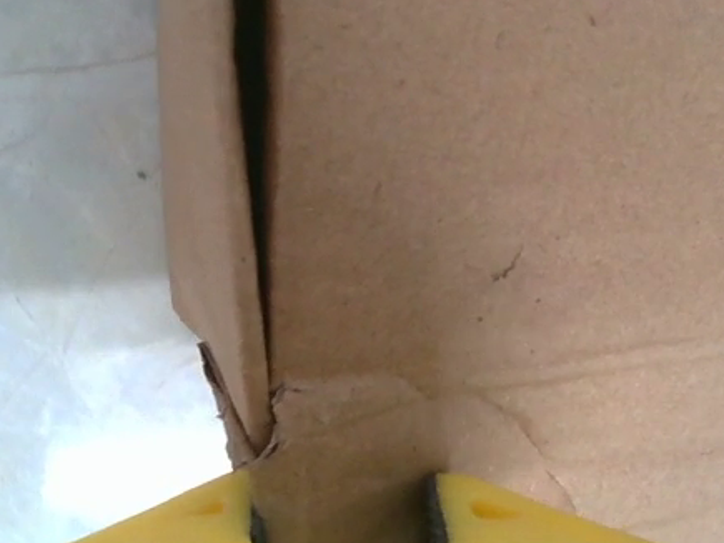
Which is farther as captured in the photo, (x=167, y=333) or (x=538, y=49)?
(x=167, y=333)

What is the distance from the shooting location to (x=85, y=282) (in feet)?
0.383

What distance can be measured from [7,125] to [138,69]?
0.023 metres

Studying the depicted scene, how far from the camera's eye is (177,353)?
127mm

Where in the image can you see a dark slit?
(248,112)

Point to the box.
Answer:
(573, 195)

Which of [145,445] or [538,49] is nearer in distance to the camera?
[538,49]

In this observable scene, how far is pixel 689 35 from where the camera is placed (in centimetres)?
11.6

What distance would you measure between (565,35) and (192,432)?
0.101 m

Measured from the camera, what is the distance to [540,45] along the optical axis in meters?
0.104

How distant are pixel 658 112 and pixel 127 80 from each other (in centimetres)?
9.3

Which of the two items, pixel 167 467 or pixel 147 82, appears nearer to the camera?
pixel 147 82

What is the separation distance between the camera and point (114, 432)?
0.416ft

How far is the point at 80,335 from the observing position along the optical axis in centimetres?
11.9

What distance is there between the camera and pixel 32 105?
0.346ft

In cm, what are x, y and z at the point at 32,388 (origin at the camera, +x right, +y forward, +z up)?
(-6.1, 11.9, -2.2)

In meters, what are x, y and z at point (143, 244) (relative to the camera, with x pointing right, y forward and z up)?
(-0.040, 0.119, 0.005)

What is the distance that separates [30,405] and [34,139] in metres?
0.049

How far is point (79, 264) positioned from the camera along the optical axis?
11.5 centimetres
